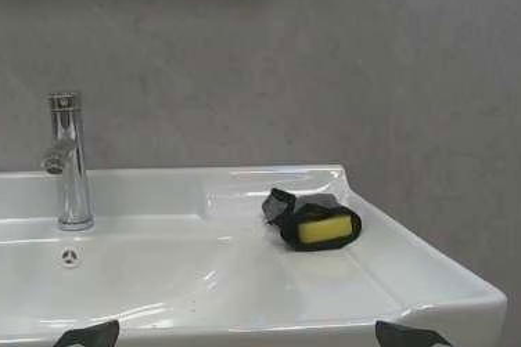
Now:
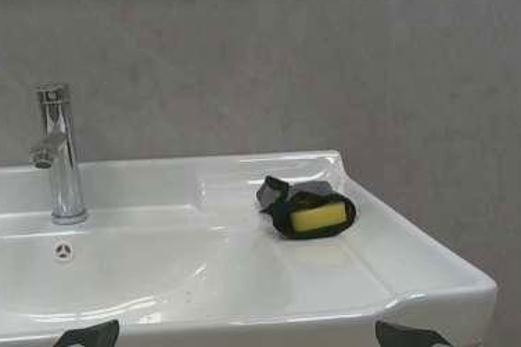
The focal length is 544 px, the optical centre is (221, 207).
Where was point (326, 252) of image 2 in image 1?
[333, 263]
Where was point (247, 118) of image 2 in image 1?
[253, 130]
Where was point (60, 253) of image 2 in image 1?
[66, 259]
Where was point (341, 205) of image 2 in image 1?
[347, 217]
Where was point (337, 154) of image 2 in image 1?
[341, 168]
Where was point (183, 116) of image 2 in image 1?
[190, 127]
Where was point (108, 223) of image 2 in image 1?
[114, 230]
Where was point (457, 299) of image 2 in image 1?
[468, 310]
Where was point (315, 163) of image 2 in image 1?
[319, 177]
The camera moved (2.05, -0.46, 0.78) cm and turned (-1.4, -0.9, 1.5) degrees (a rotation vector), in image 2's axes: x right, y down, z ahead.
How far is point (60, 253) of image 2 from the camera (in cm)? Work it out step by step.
Same point in image 1: (66, 259)
Lens distortion: small
Corrected for the turn = (66, 259) rotated by (1.4, 0.9, -1.5) degrees = (77, 249)
Disparity in x = 77 - 60 = 17 px
Pixels from centre = 77 - 221 = -144 px
Depth = (focal length * move right - pixels from centre * move ahead) / disparity = (544 * 2.05 - (-144) * 0.78) / 17 = (1115.2 - (-112.32)) / 17 = 1227.52 / 17 = 72.2 cm
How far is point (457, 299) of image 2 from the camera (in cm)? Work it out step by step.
Same point in image 1: (468, 310)
Lens distortion: small
Corrected for the turn = (468, 310) rotated by (1.4, 0.9, -1.5) degrees = (480, 290)
Disparity in x = 480 - 457 = 23 px
Pixels from centre = 480 - 221 = 259 px
Depth = (focal length * move right - pixels from centre * move ahead) / disparity = (544 * 2.05 - 259 * 0.78) / 23 = (1115.2 - 202.02) / 23 = 913.18 / 23 = 39.7 cm
